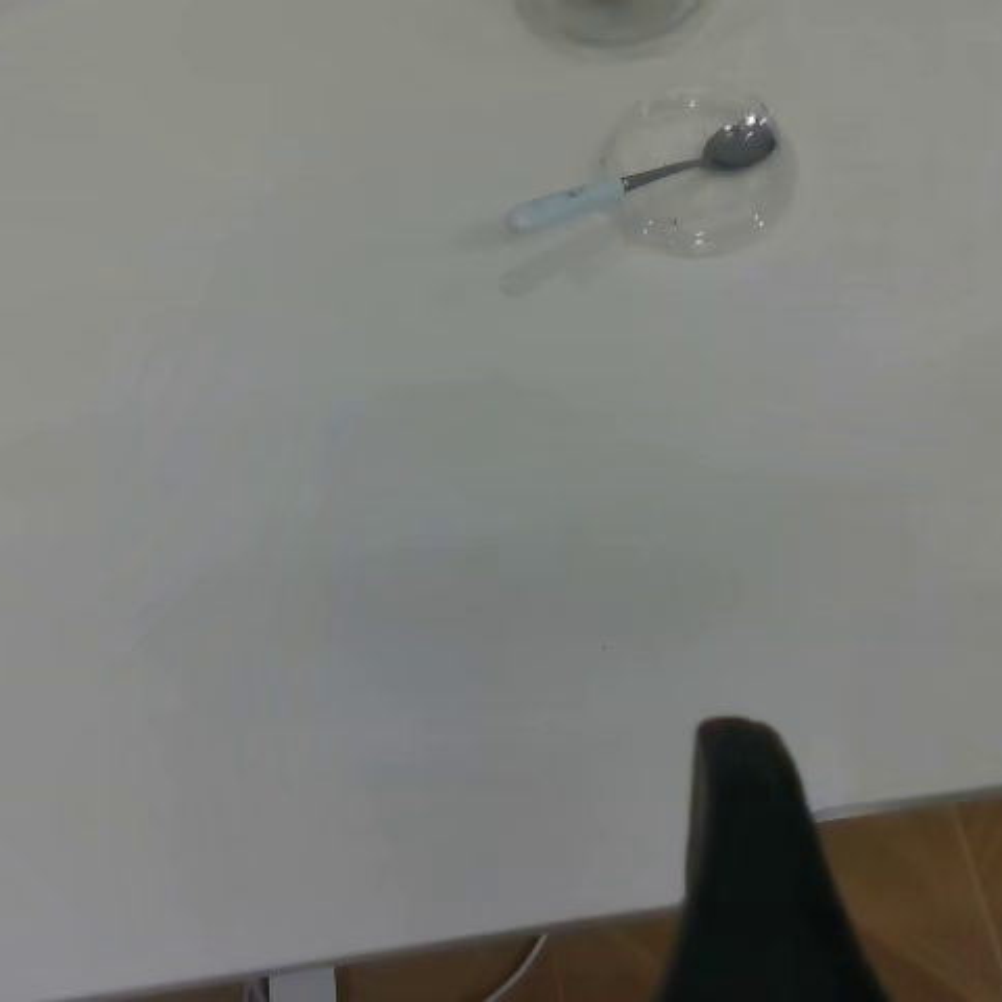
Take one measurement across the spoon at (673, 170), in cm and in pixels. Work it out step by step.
Real size ~ 12.8 cm
Edge pixels: (518, 233), (776, 129)
Apparent size = sqrt((776 - 518)**2 + (233 - 129)**2) = 278 px
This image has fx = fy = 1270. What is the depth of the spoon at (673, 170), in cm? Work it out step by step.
Distance from the camera = focal length * real size / apparent size = 1270 * 12.8 / 278 = 58.5 cm
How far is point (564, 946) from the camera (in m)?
1.260
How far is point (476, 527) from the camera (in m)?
0.507
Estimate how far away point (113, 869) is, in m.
0.454
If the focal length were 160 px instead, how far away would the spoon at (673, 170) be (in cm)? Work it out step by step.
Distance from the camera = focal length * real size / apparent size = 160 * 12.8 / 278 = 7.4 cm
